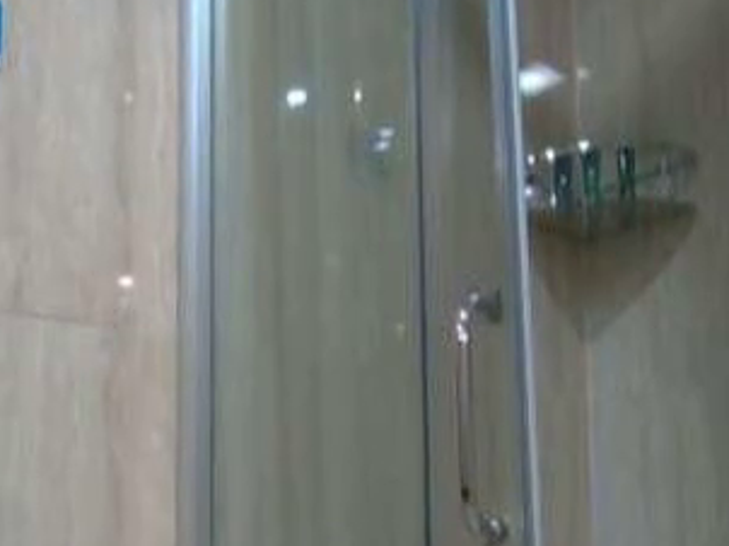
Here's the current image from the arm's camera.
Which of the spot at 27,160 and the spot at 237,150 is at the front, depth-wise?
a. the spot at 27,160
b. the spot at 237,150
a. the spot at 27,160

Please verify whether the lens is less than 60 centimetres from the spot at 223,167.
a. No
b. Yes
a. No

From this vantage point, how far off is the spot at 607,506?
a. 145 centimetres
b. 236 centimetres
a. 145 centimetres

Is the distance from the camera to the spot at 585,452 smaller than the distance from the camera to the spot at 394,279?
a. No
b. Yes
a. No

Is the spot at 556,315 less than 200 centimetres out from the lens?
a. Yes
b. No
a. Yes

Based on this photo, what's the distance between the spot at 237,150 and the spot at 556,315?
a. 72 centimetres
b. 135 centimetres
a. 72 centimetres

